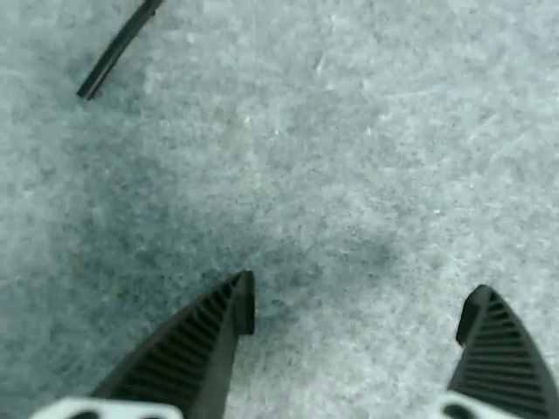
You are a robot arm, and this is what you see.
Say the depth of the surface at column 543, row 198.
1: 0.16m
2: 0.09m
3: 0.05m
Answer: 1: 0.16m
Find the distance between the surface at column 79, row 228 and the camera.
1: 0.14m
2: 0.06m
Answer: 1: 0.14m
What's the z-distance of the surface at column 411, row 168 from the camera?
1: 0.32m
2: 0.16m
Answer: 2: 0.16m
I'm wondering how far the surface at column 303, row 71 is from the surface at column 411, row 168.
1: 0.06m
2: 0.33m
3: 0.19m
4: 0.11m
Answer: 1: 0.06m
